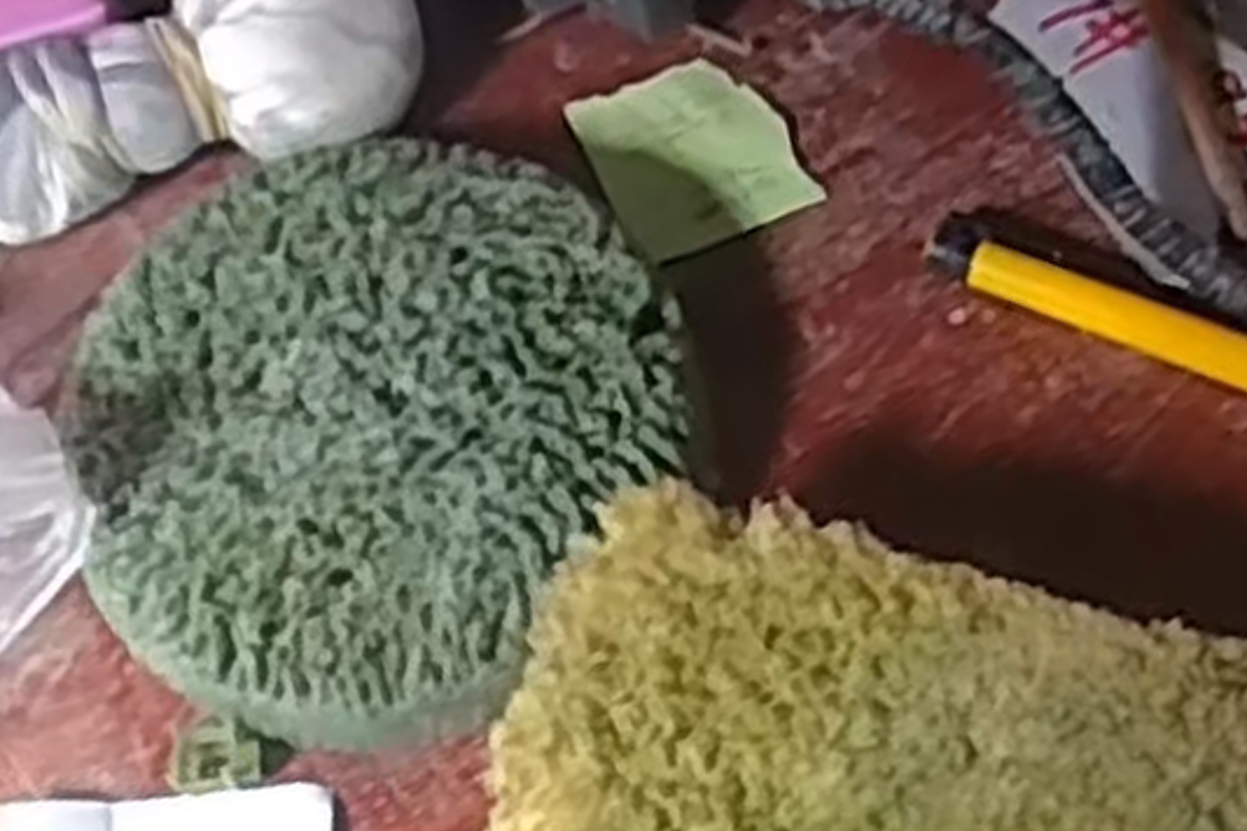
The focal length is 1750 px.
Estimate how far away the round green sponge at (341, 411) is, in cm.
29.0
